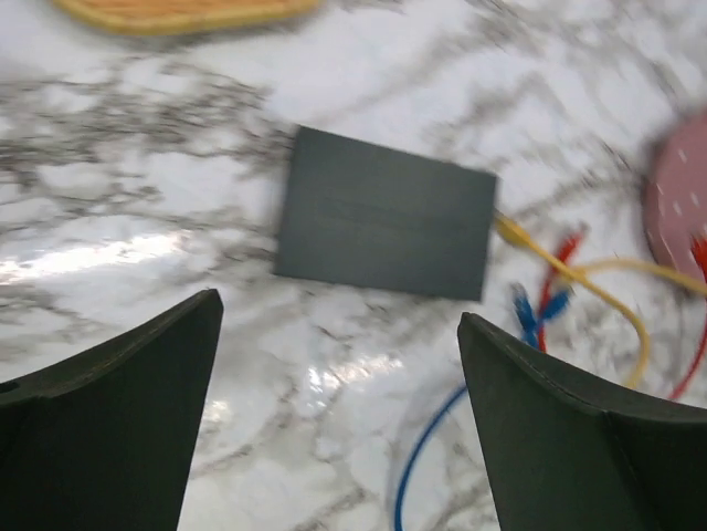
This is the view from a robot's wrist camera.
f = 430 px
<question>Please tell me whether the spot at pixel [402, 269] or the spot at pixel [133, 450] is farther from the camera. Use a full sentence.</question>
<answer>Of the two, the spot at pixel [402, 269] and the spot at pixel [133, 450], the farther is the spot at pixel [402, 269].</answer>
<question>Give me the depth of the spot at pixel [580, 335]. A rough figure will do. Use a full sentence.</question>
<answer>The distance between the lens and the spot at pixel [580, 335] is 391 mm.</answer>
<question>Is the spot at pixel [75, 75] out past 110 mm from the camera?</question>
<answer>Yes</answer>
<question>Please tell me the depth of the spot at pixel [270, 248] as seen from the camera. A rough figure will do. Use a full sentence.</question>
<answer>The z-distance from the camera to the spot at pixel [270, 248] is 302 mm.</answer>
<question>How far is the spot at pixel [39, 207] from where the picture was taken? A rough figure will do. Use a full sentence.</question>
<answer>The camera sees the spot at pixel [39, 207] at a depth of 258 mm.</answer>
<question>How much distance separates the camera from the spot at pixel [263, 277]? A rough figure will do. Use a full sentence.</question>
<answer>From where the picture was taken, the spot at pixel [263, 277] is about 301 mm away.</answer>
